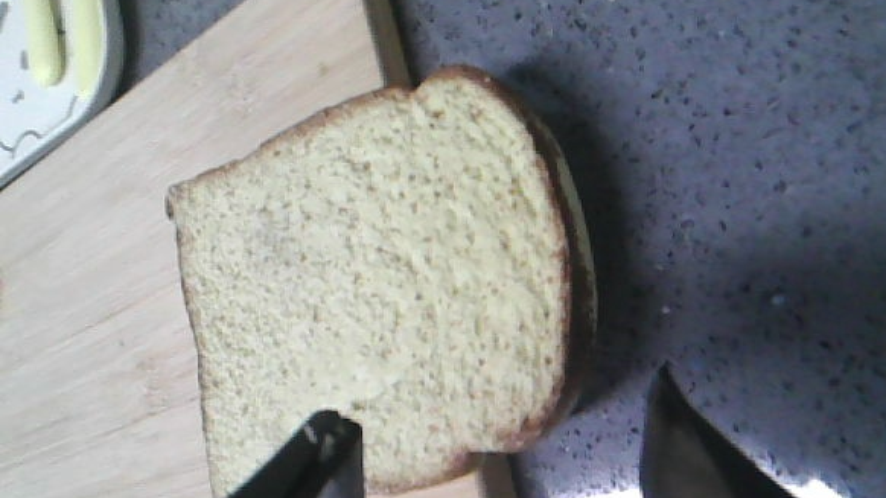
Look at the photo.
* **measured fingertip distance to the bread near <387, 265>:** 10.0 cm
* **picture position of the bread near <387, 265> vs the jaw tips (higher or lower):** higher
